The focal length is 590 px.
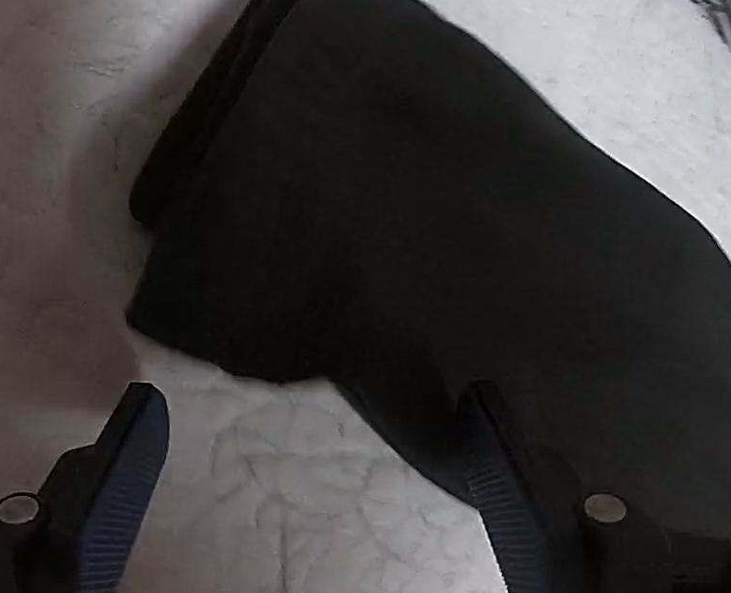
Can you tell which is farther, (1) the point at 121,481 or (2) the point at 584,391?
(2) the point at 584,391

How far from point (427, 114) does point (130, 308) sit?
0.334 feet

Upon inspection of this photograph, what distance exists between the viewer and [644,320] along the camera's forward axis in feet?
0.698

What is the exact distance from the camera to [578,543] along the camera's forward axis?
7.4cm

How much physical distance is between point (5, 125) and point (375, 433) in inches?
4.99

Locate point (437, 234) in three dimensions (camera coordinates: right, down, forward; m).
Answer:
(0.021, -0.017, 0.166)

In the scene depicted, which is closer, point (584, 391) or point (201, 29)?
point (201, 29)

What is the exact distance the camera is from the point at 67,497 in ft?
0.246

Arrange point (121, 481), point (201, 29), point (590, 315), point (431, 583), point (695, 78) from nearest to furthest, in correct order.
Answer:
point (121, 481)
point (201, 29)
point (431, 583)
point (590, 315)
point (695, 78)

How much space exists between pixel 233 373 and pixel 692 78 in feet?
1.115

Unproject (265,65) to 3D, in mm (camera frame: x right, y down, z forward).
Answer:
(-26, -61, 146)

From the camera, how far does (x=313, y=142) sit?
150 mm

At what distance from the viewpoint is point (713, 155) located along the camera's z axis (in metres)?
0.314

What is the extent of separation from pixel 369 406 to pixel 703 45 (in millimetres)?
378

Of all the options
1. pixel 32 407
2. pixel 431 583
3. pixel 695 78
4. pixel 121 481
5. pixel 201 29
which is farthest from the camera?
pixel 695 78

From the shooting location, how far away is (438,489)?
0.572 feet

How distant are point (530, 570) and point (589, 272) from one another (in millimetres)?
141

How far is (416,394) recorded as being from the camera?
6.22 inches

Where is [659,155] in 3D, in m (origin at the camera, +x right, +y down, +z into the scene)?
(0.153, -0.069, 0.271)

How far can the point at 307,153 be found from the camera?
0.149m

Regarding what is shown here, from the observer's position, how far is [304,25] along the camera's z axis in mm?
154

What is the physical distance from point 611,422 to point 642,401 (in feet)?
0.069

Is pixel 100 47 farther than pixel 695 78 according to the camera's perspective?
No
